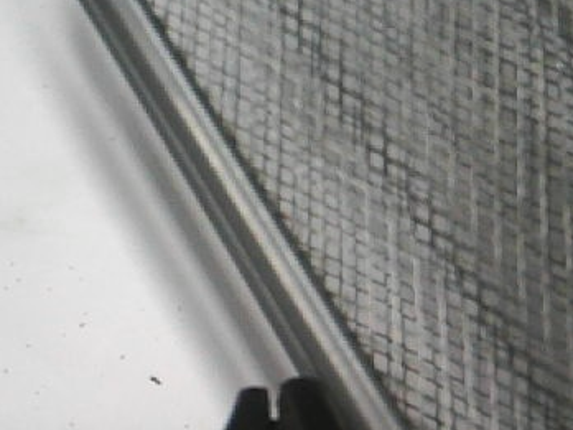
- what is distance of the point at <292, 290> to the camera
Report lengths in m. Answer in JSON.
- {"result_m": 0.175}
- depth of the point at <165, 191>
Report lengths in m. Answer in JSON.
- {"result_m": 0.210}
- Distance of the point at <353, 254> from camera < 0.49 metres? Answer in JSON.
- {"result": true}
- how about the point at <284, 23>, is it farther than 0.1 metres from the camera
Answer in JSON.
- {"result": true}
- What depth does the camera see the point at <139, 7> at? Report lengths in m. Answer in JSON.
- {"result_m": 0.179}
- The point at <353, 254> is how far from the point at <139, 7>? Report lengths in m. Answer in JSON.
- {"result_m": 0.079}
- Estimate how far from the lens the point at <369, 193> is. Report lengths in m. Answer in JSON.
- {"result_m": 0.210}
- Given 0.3 metres, is the point at <565, 404> nearer the camera than that? Answer in JSON.
- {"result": true}
